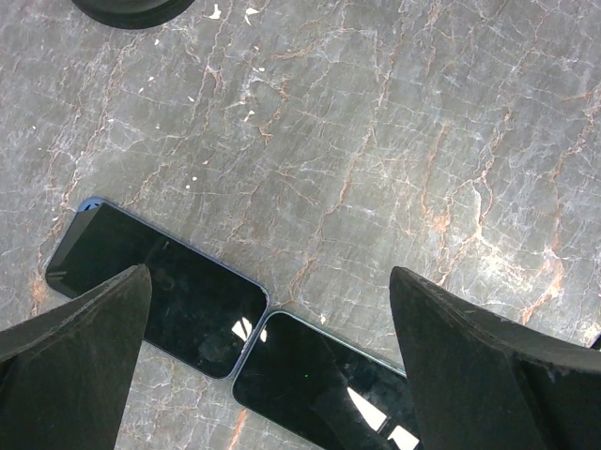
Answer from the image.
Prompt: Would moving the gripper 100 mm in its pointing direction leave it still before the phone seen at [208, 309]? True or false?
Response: False.

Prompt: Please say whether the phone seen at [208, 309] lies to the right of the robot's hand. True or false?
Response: False.

